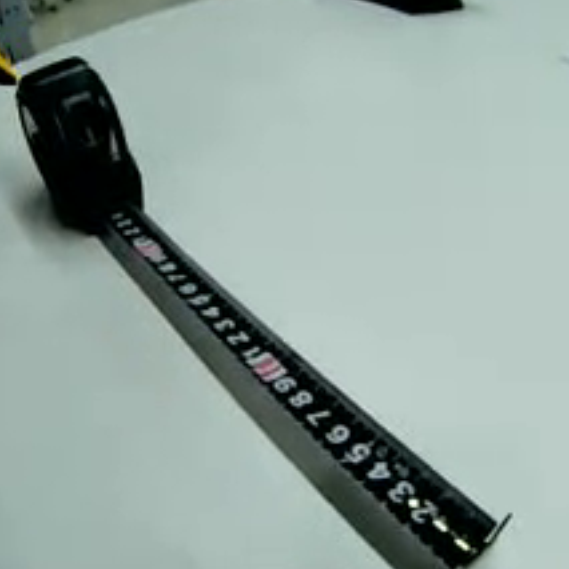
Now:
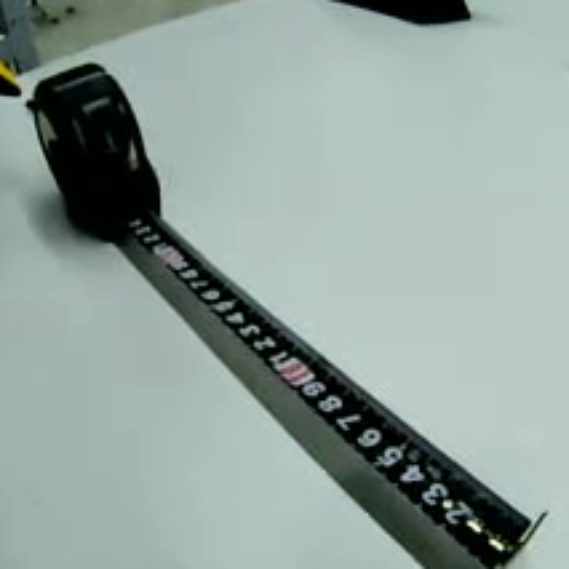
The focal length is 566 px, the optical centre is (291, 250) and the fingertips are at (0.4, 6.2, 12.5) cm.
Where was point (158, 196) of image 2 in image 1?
[140, 188]
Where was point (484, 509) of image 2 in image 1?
[450, 508]
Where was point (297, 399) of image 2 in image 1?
[268, 394]
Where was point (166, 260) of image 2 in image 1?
[146, 253]
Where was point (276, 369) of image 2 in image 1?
[248, 364]
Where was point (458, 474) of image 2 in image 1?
[425, 472]
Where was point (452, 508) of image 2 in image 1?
[418, 507]
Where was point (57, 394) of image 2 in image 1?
[38, 386]
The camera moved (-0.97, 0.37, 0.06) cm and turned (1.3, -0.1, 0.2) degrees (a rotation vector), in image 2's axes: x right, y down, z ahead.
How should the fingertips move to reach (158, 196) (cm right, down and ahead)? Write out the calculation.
Match in image 1: (140, 188)
Lens distortion: too large to triangulate
Depth by eye ≈ 30.7 cm
Right of the camera = (x - centre x) * depth / focal length = (158 - 291) * 30.7 / 566 = -7.2 cm
Down from the camera = (y - centre y) * depth / focal length = (196 - 250) * 30.7 / 566 = -2.9 cm
Offset = (right, down, depth) - fingertips = (-7.2, -2.9, 30.7) - (0.4, 6.2, 12.5) = (-7.6, -9.1, 18.2) cm
Between the fingers? no
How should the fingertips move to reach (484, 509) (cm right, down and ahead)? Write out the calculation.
Match in image 1: (450, 508)
Lens distortion: too large to triangulate
Depth by eye ≈ 15.5 cm
Right of the camera ≈ 6.0 cm
Down from the camera ≈ 8.0 cm
Offset = (right, down, depth) - fingertips = (6.0, 8.0, 15.5) - (0.4, 6.2, 12.5) = (5.6, 1.8, 3.0) cm
Between the fingers? no
